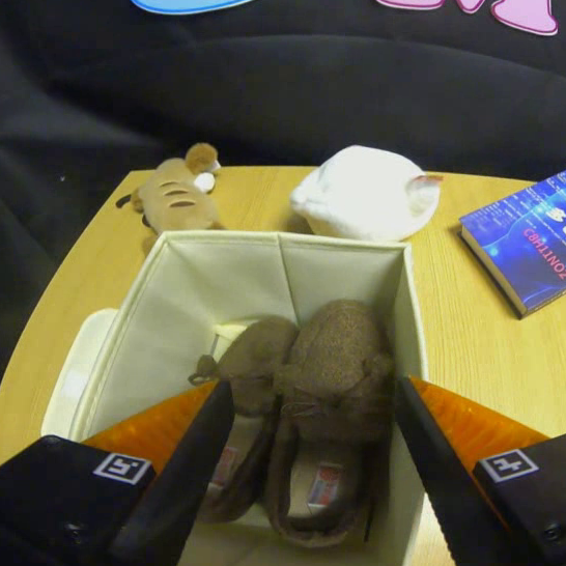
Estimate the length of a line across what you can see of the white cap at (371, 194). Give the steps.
Physical size: about 16.9 cm
Endpoints: (298, 184), (438, 205)
Size in the image = sqrt((438 - 298)^2 + (205 - 184)^2) = 142 px
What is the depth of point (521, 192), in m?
0.433
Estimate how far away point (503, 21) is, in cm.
37.9
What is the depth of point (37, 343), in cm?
33.7
